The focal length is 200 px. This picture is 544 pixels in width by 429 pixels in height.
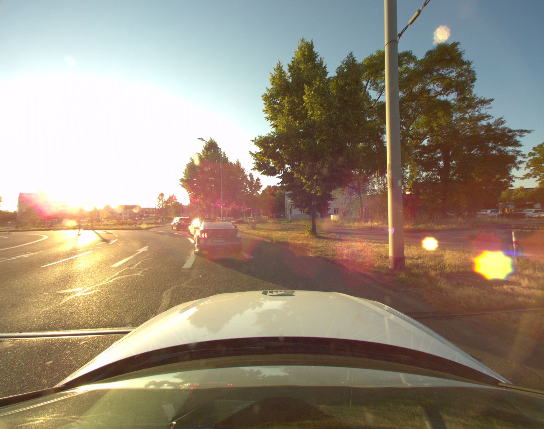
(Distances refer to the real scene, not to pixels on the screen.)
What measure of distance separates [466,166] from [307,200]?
15394 millimetres

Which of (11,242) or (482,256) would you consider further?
(11,242)

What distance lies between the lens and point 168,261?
6486mm

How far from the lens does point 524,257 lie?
17.5 ft

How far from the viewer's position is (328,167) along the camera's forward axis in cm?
965

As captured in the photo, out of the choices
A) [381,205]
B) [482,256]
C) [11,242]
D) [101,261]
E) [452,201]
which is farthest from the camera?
[381,205]

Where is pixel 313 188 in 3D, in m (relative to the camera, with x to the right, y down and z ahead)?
(2.02, -1.33, 10.89)

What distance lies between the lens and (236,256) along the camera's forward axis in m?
7.21

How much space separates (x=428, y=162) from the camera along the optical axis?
21.1 m

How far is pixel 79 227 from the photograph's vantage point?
3793 centimetres

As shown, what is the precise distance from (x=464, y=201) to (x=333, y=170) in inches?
690

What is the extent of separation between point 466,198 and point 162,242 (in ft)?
85.1

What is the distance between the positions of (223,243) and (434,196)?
23676 mm

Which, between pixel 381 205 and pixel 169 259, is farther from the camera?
pixel 381 205

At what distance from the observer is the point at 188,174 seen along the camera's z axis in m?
25.3

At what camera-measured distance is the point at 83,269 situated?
5.66m

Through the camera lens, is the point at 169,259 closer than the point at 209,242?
Yes

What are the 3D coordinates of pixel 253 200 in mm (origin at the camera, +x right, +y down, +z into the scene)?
(-2296, -1238, 20796)

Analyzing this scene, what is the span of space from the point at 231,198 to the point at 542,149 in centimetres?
6414

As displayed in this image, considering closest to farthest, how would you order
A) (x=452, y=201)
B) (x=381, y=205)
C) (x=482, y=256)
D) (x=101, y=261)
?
(x=482, y=256), (x=101, y=261), (x=452, y=201), (x=381, y=205)

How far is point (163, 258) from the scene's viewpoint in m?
6.88

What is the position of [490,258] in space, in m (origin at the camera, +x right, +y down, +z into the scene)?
(5.85, 1.23, 5.55)

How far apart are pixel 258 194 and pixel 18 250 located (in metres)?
15.7
